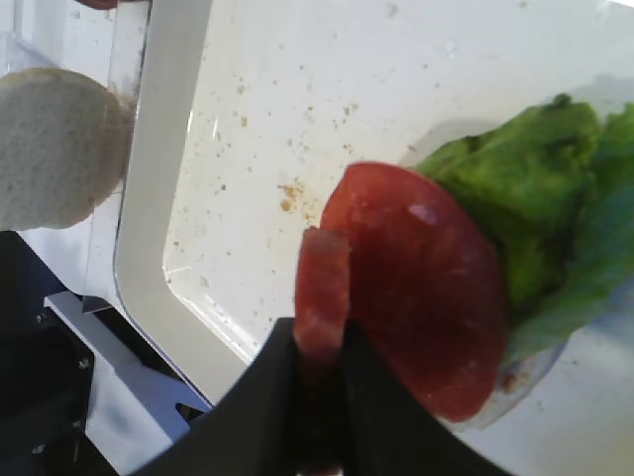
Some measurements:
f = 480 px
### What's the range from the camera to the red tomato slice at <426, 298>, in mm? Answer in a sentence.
The distance from the camera to the red tomato slice at <426, 298> comes out to 136mm.

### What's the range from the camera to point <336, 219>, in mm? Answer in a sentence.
The distance from the camera to point <336, 219> comes out to 155mm.

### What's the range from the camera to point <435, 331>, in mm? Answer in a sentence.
The distance from the camera to point <435, 331> comes out to 138mm.

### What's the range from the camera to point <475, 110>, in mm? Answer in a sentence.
The distance from the camera to point <475, 110> comes out to 154mm.

